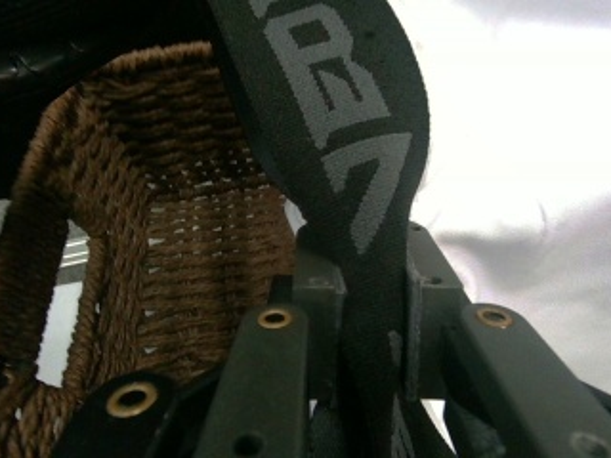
Input: What distance separates the spot at (12, 401) from the spot at (442, 275)? Give it in millimetres.
Output: 148 mm
Input: From the camera, how far is the spot at (39, 296)? Give it in millimetres.
Output: 168 mm
Input: From where the camera sits, does the spot at (252, 262) lie nearer than the spot at (12, 401)? (yes/no)
Output: No
